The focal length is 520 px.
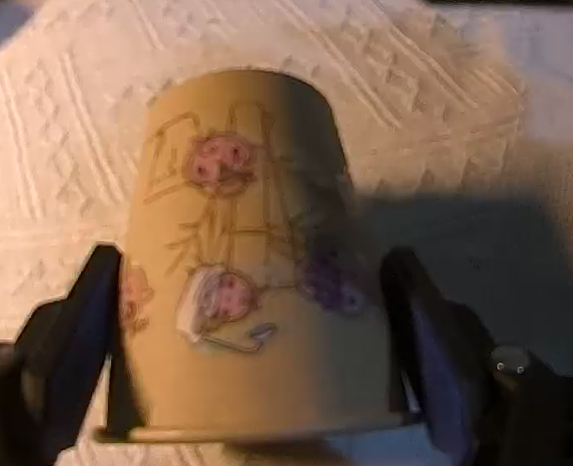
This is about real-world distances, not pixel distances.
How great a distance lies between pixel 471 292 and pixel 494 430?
92 millimetres

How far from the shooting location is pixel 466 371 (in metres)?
0.078

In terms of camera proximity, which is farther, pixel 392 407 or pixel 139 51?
pixel 139 51

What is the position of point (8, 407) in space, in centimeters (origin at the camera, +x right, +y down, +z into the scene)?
(-4.2, 2.9, 6.9)

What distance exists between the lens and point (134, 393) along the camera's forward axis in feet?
0.275

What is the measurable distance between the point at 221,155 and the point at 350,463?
0.316 ft

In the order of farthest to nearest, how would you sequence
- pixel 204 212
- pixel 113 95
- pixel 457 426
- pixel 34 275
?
pixel 113 95
pixel 34 275
pixel 204 212
pixel 457 426

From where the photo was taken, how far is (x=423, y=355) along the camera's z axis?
0.297 ft

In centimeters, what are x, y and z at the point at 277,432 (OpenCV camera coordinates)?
(-0.1, 3.2, 7.6)

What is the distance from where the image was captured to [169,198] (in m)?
0.102

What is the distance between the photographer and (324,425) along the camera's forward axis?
0.259 feet

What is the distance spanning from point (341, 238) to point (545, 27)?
18.2cm

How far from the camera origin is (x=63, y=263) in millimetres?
168

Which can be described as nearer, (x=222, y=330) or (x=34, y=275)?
(x=222, y=330)

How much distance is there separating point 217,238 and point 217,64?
134 mm

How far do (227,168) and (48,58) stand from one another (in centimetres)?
16.5

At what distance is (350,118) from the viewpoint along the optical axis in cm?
19.1

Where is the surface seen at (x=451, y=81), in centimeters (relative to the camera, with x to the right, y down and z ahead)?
(6.9, -6.0, 19.6)

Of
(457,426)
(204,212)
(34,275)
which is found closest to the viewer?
(457,426)

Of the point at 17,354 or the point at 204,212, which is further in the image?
the point at 204,212

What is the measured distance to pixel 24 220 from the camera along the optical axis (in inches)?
6.94

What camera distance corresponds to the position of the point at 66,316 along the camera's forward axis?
0.086m
